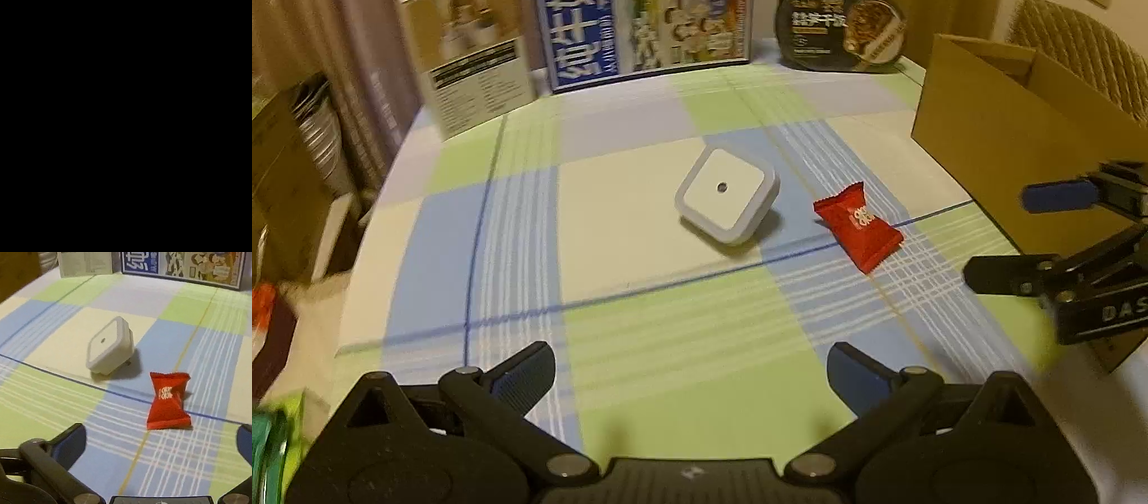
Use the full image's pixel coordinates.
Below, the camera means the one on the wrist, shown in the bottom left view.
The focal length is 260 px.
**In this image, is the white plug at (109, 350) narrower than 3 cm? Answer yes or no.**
No

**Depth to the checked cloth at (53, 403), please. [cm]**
28.4 cm

